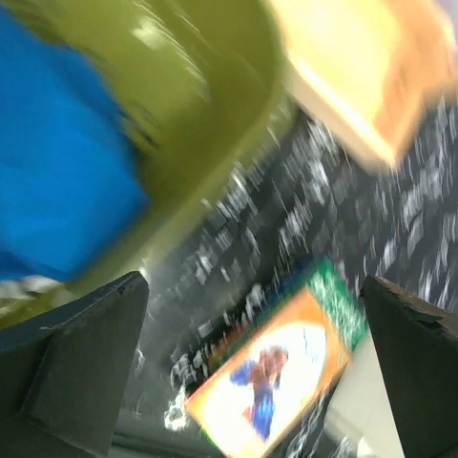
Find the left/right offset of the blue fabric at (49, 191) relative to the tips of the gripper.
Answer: 15.4 cm to the left
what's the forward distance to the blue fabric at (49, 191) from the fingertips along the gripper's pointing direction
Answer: Around 11.5 cm
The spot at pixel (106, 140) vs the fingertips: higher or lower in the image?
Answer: Higher
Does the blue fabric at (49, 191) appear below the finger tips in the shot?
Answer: No
